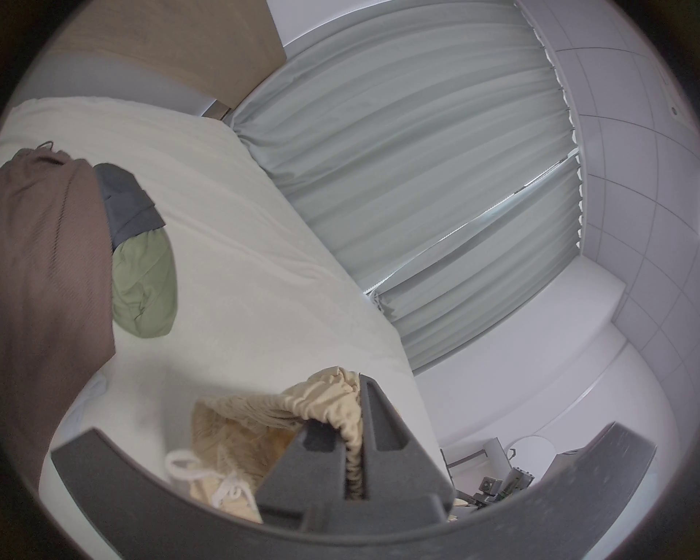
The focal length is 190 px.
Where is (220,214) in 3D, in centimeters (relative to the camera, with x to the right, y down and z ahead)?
(-32.0, -16.2, 39.4)

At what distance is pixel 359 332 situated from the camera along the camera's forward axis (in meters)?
0.808

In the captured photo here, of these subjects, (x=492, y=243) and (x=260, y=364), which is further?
(x=492, y=243)

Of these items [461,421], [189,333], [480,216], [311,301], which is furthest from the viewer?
[461,421]

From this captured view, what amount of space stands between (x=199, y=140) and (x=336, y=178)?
2.336 ft

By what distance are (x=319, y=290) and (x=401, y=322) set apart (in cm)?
117.1

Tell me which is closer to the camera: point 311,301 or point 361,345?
point 311,301

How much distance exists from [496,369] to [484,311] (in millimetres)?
664

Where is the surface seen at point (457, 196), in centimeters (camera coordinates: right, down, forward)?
(70.7, -55.5, 107.9)

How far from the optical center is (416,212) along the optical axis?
44.11 inches

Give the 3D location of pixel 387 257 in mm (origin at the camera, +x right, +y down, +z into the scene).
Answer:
(254, -159, 1276)

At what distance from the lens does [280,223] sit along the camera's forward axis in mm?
724

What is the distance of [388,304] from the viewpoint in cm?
146.1

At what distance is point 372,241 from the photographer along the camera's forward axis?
3.978 ft

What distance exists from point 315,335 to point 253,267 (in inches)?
9.50

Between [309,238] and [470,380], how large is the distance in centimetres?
209.2

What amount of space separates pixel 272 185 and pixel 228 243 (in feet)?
2.215

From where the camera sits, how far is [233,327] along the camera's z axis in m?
0.285

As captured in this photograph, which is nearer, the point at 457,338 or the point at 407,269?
the point at 407,269

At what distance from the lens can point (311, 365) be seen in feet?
1.330

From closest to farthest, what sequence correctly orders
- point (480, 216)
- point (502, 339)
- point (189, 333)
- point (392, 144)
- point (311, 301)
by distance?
point (189, 333), point (311, 301), point (392, 144), point (480, 216), point (502, 339)

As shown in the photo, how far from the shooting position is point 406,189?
1.040 m

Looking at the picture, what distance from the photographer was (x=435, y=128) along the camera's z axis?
2.799 feet
